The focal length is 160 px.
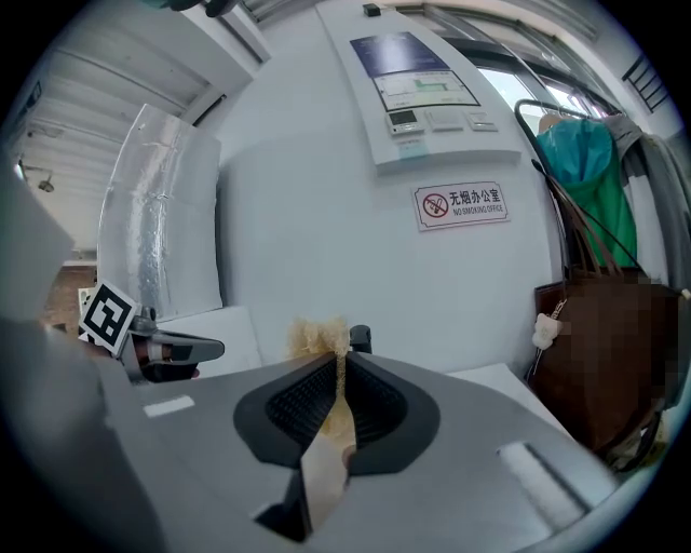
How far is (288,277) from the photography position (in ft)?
1.543

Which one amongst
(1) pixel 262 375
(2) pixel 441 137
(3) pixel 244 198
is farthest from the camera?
(3) pixel 244 198

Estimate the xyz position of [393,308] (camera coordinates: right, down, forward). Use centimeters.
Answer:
(12.3, 8.4, 39.1)

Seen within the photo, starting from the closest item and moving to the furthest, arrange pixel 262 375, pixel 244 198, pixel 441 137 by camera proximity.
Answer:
pixel 262 375 < pixel 441 137 < pixel 244 198

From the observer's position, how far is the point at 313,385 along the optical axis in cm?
8.0

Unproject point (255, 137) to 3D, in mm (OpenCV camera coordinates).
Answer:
(-372, -577, 516)

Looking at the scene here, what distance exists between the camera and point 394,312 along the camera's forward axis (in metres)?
0.390

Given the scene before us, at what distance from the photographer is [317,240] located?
445 mm

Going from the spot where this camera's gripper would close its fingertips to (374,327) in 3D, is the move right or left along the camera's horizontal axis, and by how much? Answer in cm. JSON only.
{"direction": "right", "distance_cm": 8.5}

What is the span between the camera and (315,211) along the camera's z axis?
0.447m

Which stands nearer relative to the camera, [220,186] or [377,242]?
[377,242]

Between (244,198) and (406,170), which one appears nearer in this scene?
(406,170)

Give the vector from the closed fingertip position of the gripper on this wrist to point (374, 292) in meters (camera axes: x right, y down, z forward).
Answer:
(0.083, -0.009, 0.298)

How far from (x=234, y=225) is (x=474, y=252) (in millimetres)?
765

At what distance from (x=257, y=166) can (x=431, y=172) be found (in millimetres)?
590

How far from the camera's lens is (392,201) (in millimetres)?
391

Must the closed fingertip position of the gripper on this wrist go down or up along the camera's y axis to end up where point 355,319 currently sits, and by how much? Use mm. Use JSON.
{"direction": "down", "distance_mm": 64}

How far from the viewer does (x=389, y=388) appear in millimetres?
66

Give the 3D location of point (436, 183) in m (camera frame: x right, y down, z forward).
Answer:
(0.240, -0.237, 0.357)

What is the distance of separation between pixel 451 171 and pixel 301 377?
0.523 metres

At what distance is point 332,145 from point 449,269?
0.494 metres

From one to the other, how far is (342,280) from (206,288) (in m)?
0.433

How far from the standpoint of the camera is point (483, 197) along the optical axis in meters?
0.321

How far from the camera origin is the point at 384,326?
39.7 cm

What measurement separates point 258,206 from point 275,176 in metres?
0.119

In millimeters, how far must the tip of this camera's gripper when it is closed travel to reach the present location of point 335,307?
329

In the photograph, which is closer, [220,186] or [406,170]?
[406,170]
